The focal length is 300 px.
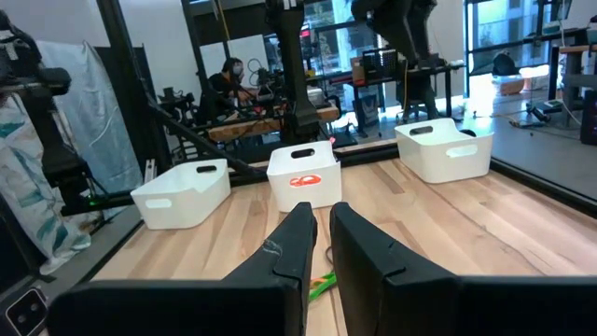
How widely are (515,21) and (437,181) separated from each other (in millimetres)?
4462

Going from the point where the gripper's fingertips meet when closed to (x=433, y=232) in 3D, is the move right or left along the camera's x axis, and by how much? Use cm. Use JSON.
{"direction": "right", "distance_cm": 18.3}

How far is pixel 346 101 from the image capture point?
3.739 metres

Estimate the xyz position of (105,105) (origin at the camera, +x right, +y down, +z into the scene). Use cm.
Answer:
(-98.7, -32.7, 155.3)

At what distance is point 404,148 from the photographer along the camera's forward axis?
69.0 cm

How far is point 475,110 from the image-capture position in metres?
3.801

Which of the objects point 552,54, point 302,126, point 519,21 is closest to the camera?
point 302,126

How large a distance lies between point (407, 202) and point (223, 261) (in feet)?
1.067

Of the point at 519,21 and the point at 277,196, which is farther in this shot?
the point at 519,21

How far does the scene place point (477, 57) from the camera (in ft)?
12.828

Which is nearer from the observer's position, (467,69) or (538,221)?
(538,221)

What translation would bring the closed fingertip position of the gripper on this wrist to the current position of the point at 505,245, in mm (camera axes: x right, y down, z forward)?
(250, 77, 269)

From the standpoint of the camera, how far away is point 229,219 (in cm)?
59.4

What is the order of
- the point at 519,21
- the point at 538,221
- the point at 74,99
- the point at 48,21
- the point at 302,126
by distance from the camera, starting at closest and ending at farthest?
the point at 538,221, the point at 302,126, the point at 74,99, the point at 48,21, the point at 519,21

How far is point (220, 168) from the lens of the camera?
72.2 cm

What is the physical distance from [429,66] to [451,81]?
2.524 ft

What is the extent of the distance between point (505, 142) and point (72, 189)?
3331 mm

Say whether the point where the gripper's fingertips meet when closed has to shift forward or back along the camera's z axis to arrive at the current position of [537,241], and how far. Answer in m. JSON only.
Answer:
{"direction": "forward", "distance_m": 0.266}

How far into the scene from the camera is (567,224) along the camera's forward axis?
15.48 inches

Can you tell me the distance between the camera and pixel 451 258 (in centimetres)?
37.3

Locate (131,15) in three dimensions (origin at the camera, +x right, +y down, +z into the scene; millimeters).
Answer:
(-1817, -1670, 3287)

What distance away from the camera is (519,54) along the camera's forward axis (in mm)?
3897

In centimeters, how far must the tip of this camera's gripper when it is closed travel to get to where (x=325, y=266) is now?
31.3

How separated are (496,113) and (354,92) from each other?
1751 mm

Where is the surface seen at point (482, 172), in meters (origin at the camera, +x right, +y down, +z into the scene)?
(0.352, 0.007, 0.574)

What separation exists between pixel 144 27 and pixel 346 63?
235.4 centimetres

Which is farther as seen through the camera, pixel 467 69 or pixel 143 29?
pixel 467 69
